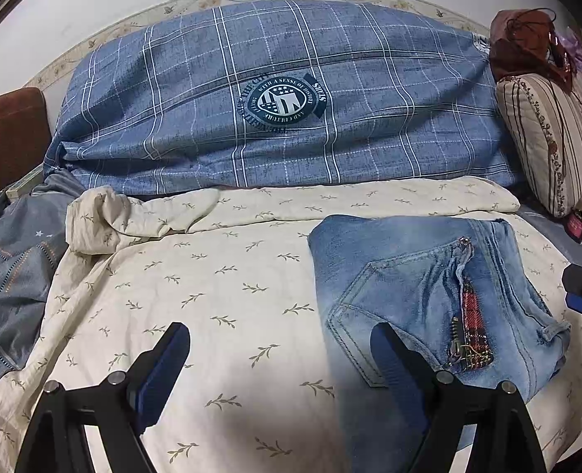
Operator: Estimate the camera's range to the cream leaf-print bedsheet near x=218, y=287. (in meters)
Robot: The range from the camera to the cream leaf-print bedsheet near x=218, y=287 is 0.256m.
Operator: Give an estimate of the distance between the cream leaf-print bedsheet near x=218, y=287 and the blue checked quilt near x=280, y=96. (in meters)
Robot: Measured in 3D, the distance from the cream leaf-print bedsheet near x=218, y=287 to the blue checked quilt near x=280, y=96 is 0.345m.
Operator: how far away is point x=361, y=209 from the camera in this shot
(in meters)
Robot: The image puts point x=361, y=209 at a depth of 0.356m.
